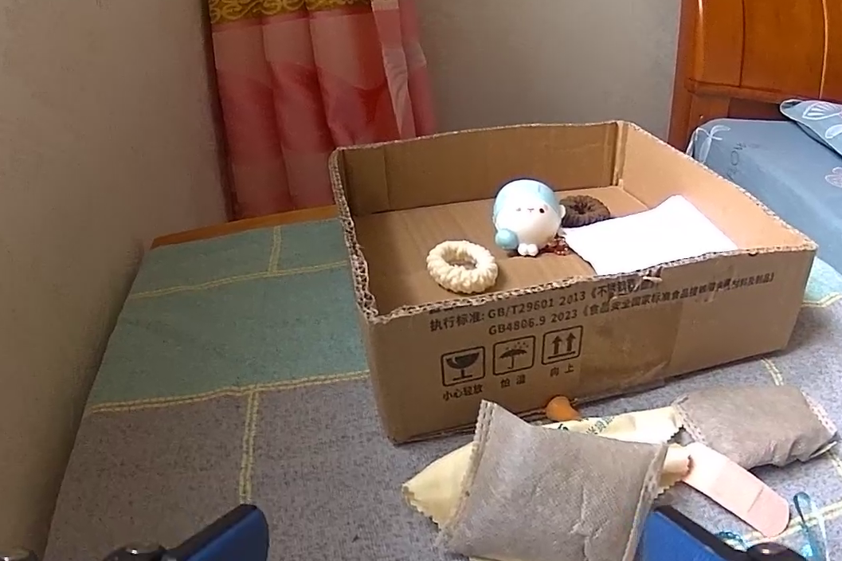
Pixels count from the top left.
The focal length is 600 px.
[request] Would the pale blue plush toy be too wide to fit between fingers spread 0.02 m apart? Return JSON.
[reply] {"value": true}
[request] In screen terms, is the pale blue plush toy up or down from the cardboard box at x=553, y=330? Return JSON.
[reply] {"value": "up"}
[request] Does the cardboard box at x=553, y=330 have to move left or right to be centred horizontally in the picture? Return JSON.
[reply] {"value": "left"}
